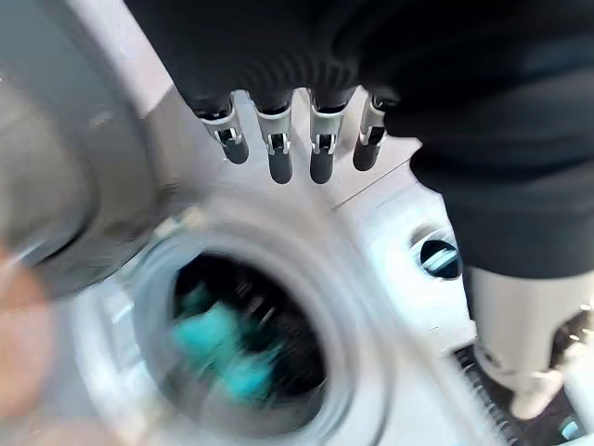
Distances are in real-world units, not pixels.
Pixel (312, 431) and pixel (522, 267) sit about 0.378 meters from each other.
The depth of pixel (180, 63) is 0.072 meters.
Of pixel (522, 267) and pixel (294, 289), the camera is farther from pixel (294, 289).
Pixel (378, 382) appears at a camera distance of 0.333 meters.
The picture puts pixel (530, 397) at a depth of 0.119 meters.
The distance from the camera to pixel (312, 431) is 0.373 meters.
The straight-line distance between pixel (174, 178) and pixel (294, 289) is 0.195 meters.
